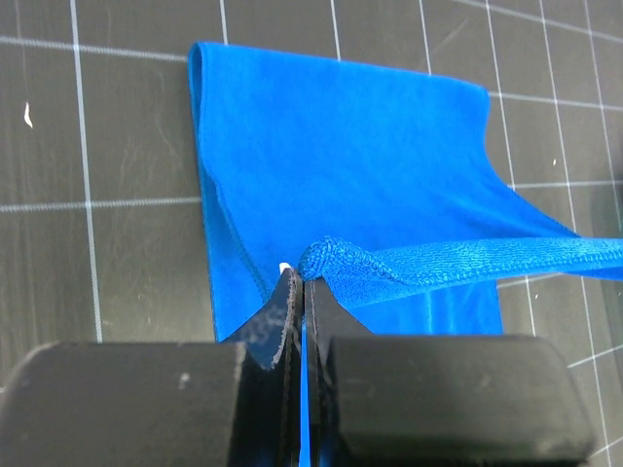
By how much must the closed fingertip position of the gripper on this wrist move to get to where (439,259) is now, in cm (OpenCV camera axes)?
(6.3, -0.7, 2.9)

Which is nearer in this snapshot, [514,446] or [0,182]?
[514,446]

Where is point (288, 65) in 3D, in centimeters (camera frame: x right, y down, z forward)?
(-2.0, -14.1, 31.6)

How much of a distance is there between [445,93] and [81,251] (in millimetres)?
359

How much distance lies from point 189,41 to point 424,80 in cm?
22.7

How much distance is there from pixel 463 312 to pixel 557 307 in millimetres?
153

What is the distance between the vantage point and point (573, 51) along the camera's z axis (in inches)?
20.27

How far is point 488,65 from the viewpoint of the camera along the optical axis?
436 mm

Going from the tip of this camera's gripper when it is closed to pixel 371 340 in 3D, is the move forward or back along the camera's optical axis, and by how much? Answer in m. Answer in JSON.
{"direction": "back", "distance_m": 0.114}

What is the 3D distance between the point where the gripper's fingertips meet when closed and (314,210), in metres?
0.174

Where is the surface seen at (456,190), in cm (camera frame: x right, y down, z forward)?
(14.6, -4.6, 38.9)

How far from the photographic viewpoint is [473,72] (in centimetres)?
42.4

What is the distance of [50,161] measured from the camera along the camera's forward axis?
244mm

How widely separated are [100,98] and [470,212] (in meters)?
0.338

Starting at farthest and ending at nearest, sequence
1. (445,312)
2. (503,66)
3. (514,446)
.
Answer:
1. (503,66)
2. (445,312)
3. (514,446)

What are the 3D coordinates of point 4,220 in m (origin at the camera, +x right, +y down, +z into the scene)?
(-0.188, -0.009, 0.231)

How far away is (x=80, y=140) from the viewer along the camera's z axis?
0.253 metres

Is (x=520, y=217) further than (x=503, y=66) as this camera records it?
No

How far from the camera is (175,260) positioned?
0.271m

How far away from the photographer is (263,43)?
31.7 cm

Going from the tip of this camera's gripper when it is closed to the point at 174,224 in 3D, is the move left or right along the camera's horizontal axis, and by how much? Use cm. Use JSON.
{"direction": "left", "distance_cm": 9.5}

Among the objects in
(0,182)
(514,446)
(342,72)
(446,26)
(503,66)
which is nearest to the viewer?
(514,446)

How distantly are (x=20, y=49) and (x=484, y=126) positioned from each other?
413 mm

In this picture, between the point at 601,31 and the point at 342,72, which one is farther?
the point at 601,31

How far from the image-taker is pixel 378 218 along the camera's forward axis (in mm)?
344

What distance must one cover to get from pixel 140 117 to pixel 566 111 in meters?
0.511

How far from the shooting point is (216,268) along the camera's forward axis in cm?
28.1
